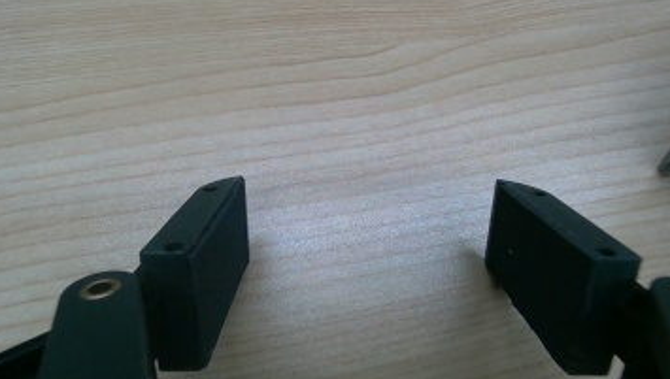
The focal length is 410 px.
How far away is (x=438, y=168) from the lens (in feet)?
0.402

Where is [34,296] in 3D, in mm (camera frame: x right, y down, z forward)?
(-76, 27, 102)

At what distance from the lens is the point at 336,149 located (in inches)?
4.93

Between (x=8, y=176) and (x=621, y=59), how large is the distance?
20.6 centimetres

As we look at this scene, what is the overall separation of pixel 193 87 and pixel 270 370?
0.304 feet

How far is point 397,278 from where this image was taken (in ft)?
0.350

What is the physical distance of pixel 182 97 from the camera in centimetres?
13.4

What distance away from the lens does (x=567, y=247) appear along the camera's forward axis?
0.223ft

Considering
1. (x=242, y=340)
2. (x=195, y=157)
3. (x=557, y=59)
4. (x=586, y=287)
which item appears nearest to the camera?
(x=586, y=287)

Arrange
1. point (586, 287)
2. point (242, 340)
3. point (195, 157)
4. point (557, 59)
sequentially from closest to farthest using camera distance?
point (586, 287)
point (242, 340)
point (195, 157)
point (557, 59)

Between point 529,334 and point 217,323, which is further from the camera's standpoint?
point 529,334

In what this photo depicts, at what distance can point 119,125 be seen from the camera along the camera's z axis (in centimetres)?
12.8

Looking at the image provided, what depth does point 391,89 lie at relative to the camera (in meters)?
0.137

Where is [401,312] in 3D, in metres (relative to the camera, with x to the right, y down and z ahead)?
(0.016, 0.031, 0.103)

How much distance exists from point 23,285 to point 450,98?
134 millimetres

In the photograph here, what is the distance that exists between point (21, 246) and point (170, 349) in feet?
0.228

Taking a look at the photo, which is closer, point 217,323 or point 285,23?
point 217,323

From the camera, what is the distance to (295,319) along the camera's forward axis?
0.332 feet

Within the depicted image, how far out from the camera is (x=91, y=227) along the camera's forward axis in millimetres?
112

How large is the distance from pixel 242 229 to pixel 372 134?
0.184ft

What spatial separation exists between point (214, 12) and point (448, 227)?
0.117m

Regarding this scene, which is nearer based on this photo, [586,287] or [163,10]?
[586,287]

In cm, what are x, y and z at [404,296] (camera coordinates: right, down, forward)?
(1.8, 2.7, 10.4)
